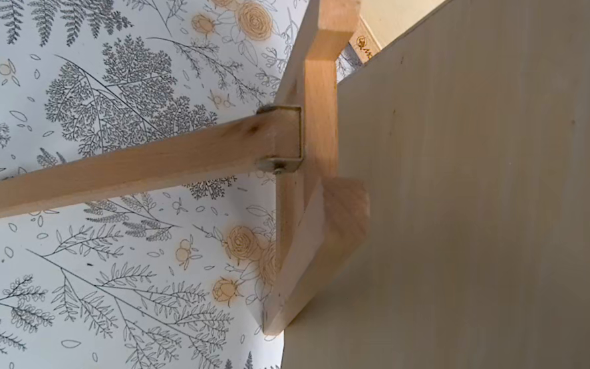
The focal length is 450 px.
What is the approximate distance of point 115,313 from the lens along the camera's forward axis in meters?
0.322

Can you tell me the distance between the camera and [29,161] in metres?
0.309

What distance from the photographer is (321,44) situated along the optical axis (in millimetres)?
169

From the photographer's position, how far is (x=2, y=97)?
30.7cm

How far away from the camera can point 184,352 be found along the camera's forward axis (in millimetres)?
343

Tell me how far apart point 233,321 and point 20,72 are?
23.6cm

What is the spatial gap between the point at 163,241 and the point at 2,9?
19.5 cm

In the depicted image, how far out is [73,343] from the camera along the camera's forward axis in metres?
0.305

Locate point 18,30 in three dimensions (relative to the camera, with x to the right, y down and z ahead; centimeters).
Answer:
(-19.9, -10.5, 31.9)

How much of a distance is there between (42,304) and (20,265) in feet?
0.093

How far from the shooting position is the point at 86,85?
33.8cm

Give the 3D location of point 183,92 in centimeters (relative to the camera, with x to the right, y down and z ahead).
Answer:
(-9.5, -7.4, 38.1)

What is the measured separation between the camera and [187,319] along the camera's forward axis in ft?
1.144

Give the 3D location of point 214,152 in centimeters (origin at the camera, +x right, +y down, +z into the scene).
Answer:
(-3.4, -1.3, 19.1)

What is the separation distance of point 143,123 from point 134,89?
0.090 feet

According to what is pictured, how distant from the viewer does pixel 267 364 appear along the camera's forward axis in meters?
0.377
